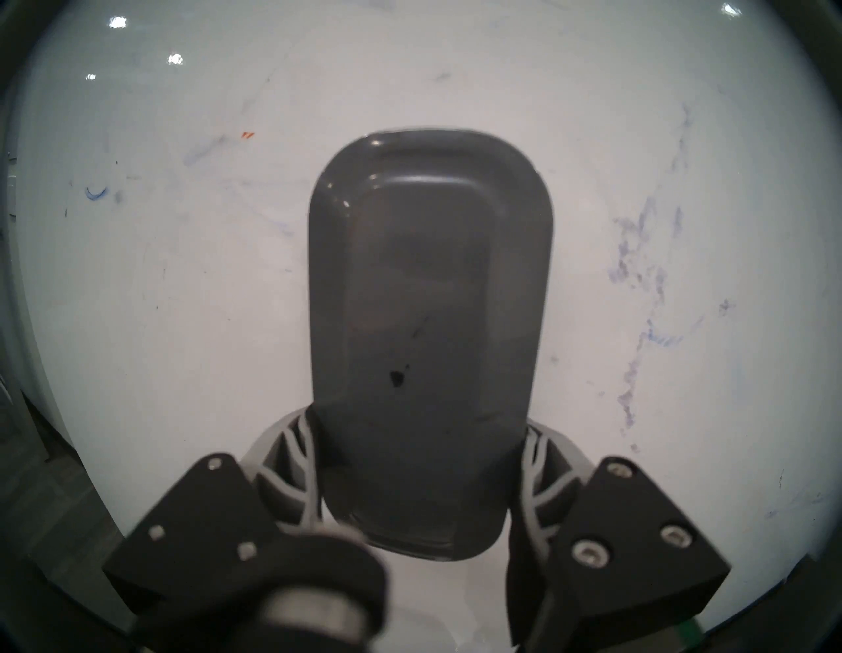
| camera range to the dark grey eraser near (428, 337) | 7.6 cm |
| the dark grey eraser near (428, 337) breadth | 5.9 cm |
